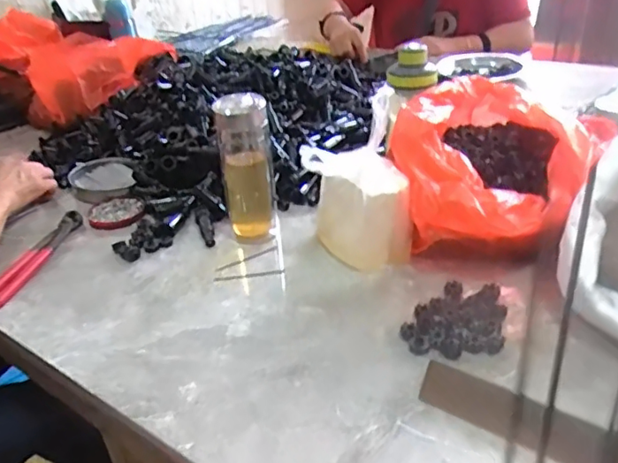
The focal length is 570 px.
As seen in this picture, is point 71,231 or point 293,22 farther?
point 293,22

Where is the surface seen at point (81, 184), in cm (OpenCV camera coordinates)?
(-37.2, -7.7, 90.9)

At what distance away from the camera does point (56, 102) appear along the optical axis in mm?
1123

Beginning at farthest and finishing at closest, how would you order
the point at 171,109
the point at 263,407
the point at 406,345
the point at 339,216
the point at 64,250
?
1. the point at 171,109
2. the point at 64,250
3. the point at 339,216
4. the point at 406,345
5. the point at 263,407

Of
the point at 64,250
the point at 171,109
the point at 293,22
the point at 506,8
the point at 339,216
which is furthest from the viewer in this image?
the point at 293,22

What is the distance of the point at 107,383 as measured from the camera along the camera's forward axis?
529 mm

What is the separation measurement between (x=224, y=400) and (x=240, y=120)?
0.33 m

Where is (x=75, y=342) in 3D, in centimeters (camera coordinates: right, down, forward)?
(-24.3, 11.5, 57.8)

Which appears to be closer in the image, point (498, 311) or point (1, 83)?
point (498, 311)

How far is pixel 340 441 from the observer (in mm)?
456

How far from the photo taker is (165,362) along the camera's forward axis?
1.807ft

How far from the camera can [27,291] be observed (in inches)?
26.13

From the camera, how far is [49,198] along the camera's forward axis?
86.6cm

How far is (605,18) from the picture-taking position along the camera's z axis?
6.497 feet

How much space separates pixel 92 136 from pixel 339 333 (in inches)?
25.47

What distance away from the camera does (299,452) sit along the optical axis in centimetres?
44.8

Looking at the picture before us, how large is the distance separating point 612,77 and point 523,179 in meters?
0.71

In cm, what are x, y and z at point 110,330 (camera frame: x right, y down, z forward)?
(-21.1, 10.5, 59.2)

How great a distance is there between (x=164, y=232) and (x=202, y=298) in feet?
0.50

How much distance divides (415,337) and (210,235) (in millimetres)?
303

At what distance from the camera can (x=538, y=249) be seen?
597 millimetres

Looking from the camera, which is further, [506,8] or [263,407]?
[506,8]

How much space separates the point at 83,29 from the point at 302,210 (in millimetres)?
941
